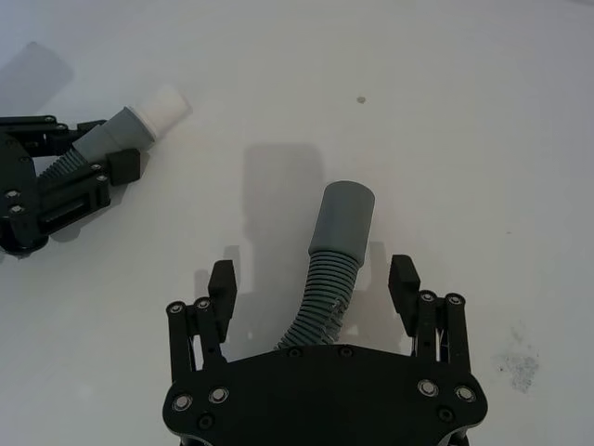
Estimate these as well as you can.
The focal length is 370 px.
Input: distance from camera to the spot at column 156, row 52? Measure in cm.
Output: 23 cm
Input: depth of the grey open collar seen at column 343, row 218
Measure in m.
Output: 0.15 m
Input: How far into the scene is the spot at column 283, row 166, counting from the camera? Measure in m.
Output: 0.20 m
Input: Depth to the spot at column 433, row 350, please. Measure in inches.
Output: 5 in
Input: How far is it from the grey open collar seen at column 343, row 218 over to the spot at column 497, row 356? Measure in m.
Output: 0.09 m
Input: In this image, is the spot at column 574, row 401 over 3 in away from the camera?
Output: yes
